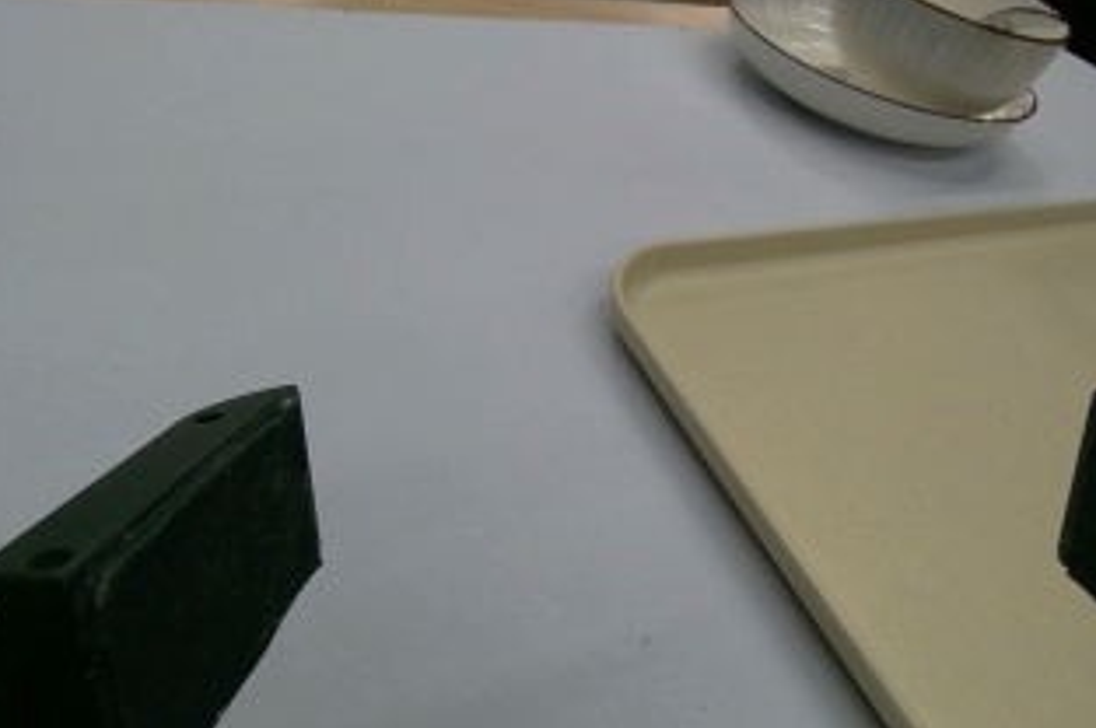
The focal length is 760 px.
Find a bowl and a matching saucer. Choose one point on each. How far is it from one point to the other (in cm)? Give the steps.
Bowl: at (957, 40), depth ≈ 34.6 cm
Matching saucer: at (852, 99), depth ≈ 36.6 cm
Gap in the image plane ≈ 4.7 cm
Depth gap = 36.6 − 34.6 = 2.0 cm
Distance = √(gap in the image plane² + depth gap²) = √(4.7² + 2.0²) = 5.1 cm
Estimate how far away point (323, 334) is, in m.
0.213
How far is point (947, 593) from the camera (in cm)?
19.5
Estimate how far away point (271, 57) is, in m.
0.316
